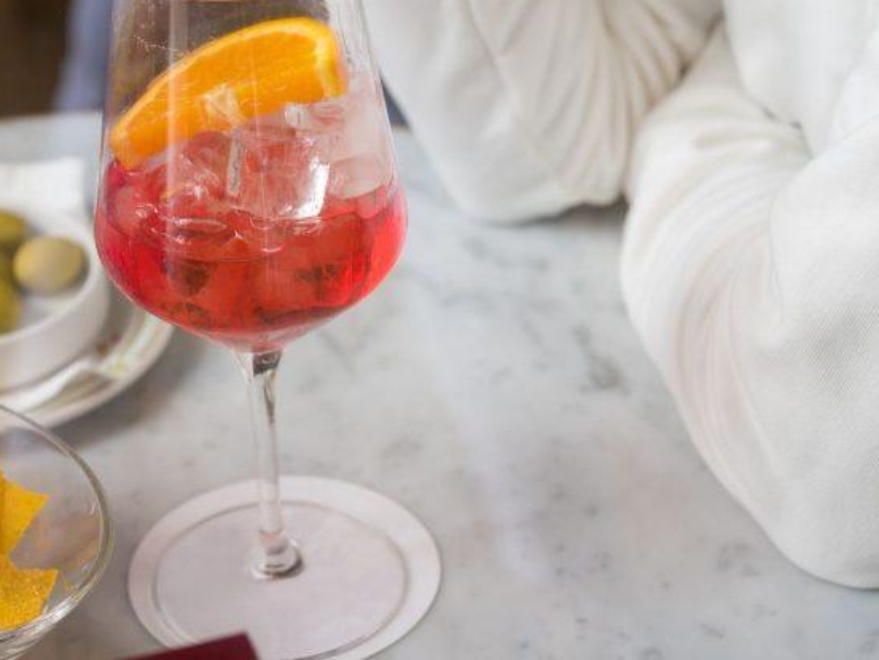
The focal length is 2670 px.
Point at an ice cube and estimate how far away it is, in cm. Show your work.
Location: (341, 123)
Opposite edges: (290, 126), (387, 118)
Size in pixels = √((387 − 290)² + (126 − 118)²) = 97 px
Real size ≈ 3.0 cm
Depth = focal length × real size ÷ size in pixels = 2670 × 3.0 ÷ 97 = 82.6 cm
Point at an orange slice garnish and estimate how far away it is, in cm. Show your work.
Location: (231, 85)
Opposite edges: (107, 137), (336, 40)
Size in pixels = √((336 − 107)² + (137 − 40)²) = 249 px
Real size ≈ 7.5 cm
Depth = focal length × real size ÷ size in pixels = 2670 × 7.5 ÷ 249 = 80.4 cm
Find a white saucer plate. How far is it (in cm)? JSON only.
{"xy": [67, 404], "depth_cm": 97.5}
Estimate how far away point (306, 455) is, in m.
0.96
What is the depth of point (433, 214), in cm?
109.2
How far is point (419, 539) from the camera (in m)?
0.90
